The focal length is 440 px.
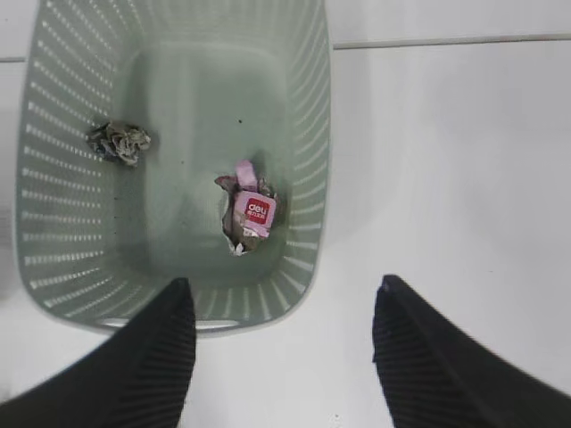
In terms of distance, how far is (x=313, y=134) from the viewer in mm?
264

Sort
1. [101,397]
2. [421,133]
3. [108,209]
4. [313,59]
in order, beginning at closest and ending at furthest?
1. [101,397]
2. [313,59]
3. [108,209]
4. [421,133]

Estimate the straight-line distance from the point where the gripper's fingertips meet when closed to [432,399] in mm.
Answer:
50

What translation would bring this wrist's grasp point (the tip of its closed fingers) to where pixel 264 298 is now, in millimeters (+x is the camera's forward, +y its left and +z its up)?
(138, 12, -34)

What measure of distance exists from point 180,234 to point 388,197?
0.149 meters

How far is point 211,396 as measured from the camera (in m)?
0.292

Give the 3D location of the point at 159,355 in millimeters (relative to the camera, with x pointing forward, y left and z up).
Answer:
(89, 26, -32)

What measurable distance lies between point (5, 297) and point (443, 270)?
11.72 inches

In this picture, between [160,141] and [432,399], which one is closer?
[432,399]

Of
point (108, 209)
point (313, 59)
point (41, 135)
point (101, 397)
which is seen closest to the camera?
point (101, 397)

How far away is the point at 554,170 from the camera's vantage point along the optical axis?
323mm

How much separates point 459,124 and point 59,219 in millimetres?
273

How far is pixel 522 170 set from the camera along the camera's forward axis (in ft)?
1.056

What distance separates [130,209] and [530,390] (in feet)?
0.899

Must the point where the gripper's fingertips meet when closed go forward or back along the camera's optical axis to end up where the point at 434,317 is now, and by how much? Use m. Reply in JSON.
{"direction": "back", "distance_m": 0.028}

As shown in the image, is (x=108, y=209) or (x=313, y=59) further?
(x=108, y=209)

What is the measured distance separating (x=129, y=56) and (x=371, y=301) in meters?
0.240

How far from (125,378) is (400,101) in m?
0.291

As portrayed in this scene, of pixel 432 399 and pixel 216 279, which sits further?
pixel 216 279

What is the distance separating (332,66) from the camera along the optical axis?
0.738ft

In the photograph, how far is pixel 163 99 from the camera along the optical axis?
31.0cm

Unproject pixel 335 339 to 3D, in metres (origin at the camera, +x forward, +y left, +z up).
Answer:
(0.301, -0.033, -0.097)

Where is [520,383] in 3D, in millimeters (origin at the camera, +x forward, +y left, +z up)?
(70, -37, -30)

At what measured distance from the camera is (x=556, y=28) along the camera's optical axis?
13.18 inches

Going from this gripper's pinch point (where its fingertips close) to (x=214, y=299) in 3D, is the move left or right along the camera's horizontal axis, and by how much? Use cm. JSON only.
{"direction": "left", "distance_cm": 4.3}

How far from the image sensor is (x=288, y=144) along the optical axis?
31.1 centimetres

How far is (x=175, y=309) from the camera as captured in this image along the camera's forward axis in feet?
0.323
